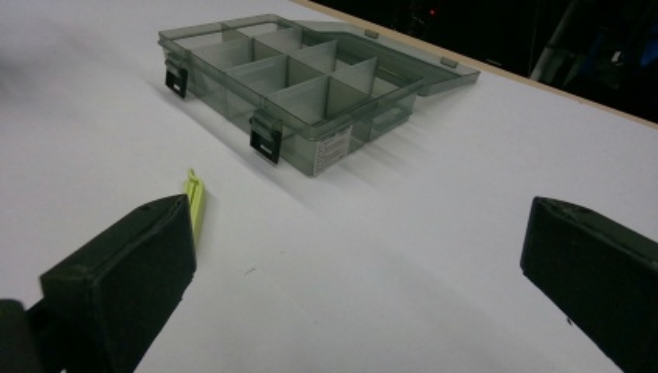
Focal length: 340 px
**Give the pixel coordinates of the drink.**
No drink visible

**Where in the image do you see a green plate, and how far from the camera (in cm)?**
Not in the image

